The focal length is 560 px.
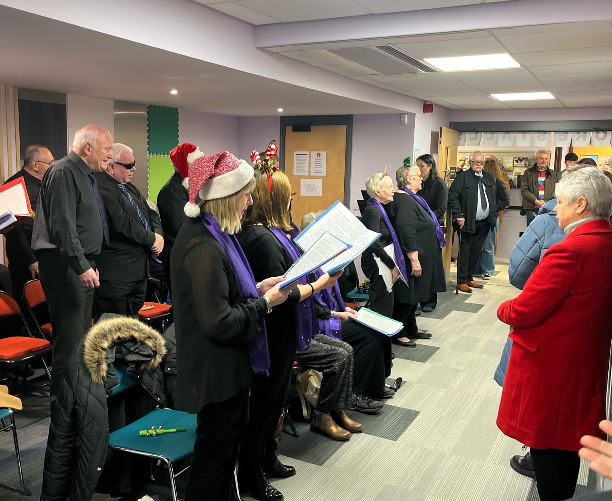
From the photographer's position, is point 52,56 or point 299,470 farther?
point 52,56

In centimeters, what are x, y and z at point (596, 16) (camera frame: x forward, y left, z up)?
(311, -166, 134)

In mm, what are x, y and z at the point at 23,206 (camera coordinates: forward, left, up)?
(3733, 1860, 293)

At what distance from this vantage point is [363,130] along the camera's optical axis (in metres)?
7.94

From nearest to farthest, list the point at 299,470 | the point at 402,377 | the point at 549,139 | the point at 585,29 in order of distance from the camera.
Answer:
the point at 299,470
the point at 585,29
the point at 402,377
the point at 549,139

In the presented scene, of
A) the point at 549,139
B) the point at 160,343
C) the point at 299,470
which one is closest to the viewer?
the point at 160,343

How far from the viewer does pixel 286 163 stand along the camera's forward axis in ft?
28.6

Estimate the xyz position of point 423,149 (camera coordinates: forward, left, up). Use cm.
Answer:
(797, -169, 146)

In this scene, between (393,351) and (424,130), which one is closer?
(393,351)

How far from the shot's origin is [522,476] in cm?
286

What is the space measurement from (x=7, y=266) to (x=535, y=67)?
5.08 metres

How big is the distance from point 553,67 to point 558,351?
12.4 ft

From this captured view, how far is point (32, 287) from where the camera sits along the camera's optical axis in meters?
3.85

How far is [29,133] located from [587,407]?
562cm

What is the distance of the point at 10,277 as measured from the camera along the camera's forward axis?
4.47m

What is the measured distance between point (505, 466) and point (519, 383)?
3.93 feet

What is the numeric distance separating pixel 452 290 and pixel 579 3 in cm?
458

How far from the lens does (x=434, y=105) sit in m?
8.20

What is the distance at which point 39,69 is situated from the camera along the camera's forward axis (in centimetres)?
437

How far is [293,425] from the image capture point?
3303mm

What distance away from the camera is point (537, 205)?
7956 millimetres

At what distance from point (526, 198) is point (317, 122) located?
326 cm

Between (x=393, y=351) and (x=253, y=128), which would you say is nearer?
(x=393, y=351)
